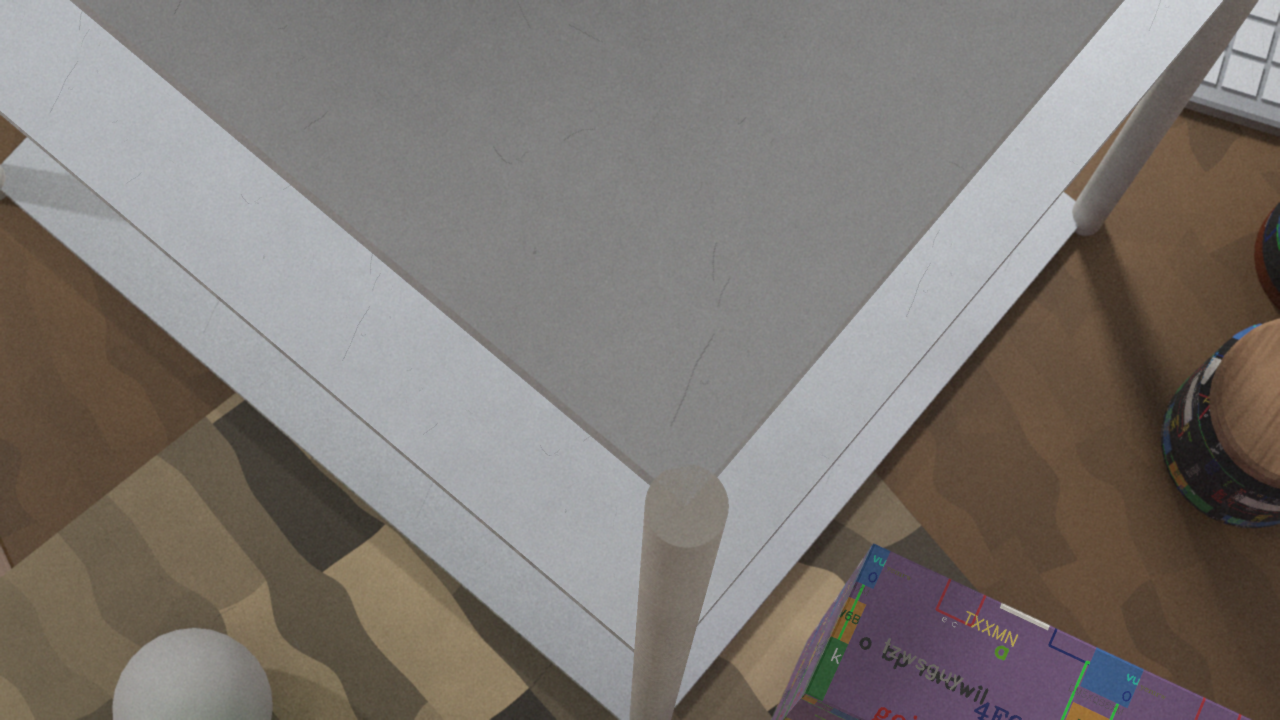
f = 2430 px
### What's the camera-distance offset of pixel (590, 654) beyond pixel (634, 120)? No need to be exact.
58 cm.

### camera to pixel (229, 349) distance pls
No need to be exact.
109 cm.

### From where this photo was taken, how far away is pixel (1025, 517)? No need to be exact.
109 cm.

